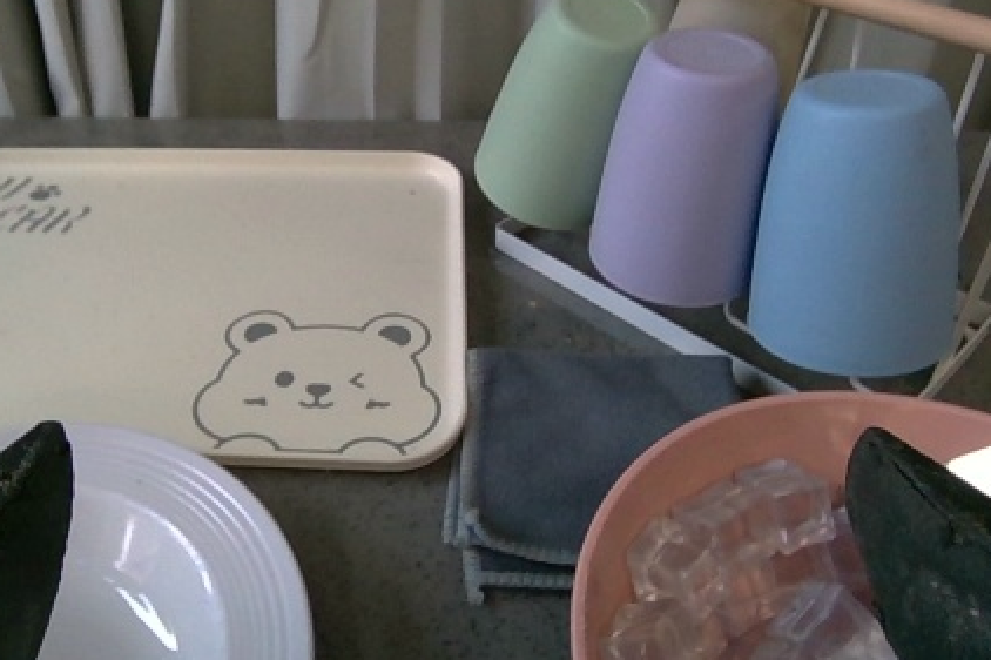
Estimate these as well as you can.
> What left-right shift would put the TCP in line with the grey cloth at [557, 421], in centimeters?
About 6.7 cm to the right.
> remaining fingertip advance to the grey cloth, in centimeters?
23.7 cm forward.
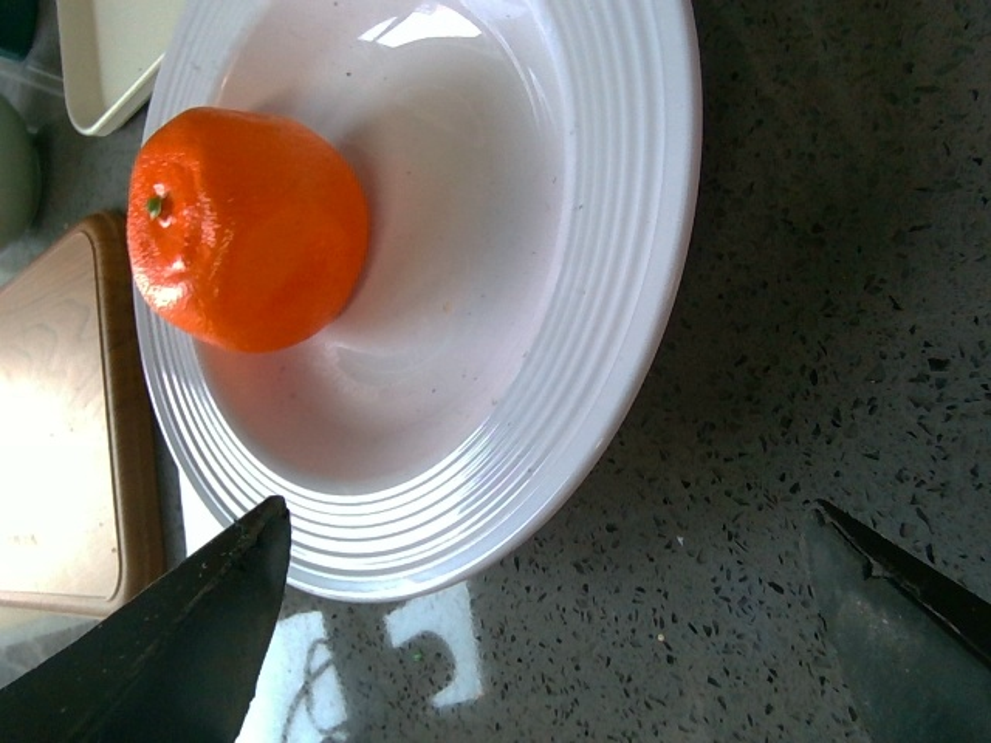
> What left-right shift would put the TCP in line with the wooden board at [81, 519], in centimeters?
About 23.4 cm to the left.
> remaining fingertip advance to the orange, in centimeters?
8.9 cm forward.
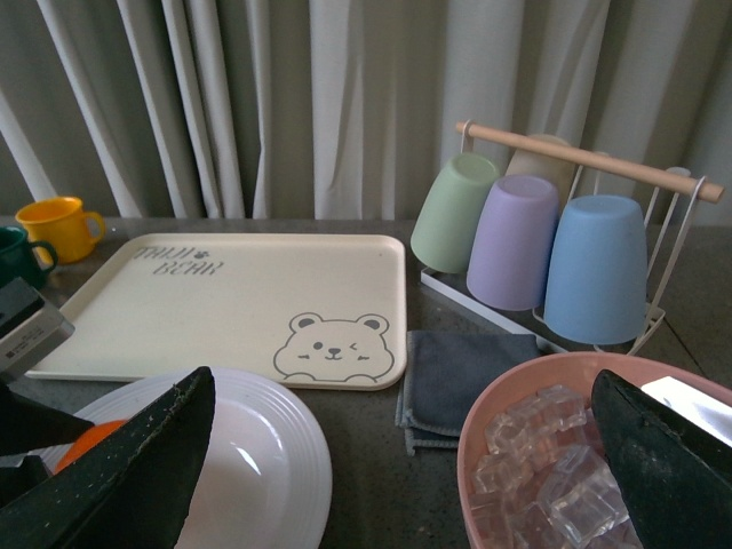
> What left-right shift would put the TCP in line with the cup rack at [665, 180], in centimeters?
About 22.9 cm to the right.
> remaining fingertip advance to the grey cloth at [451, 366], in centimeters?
23.7 cm forward.
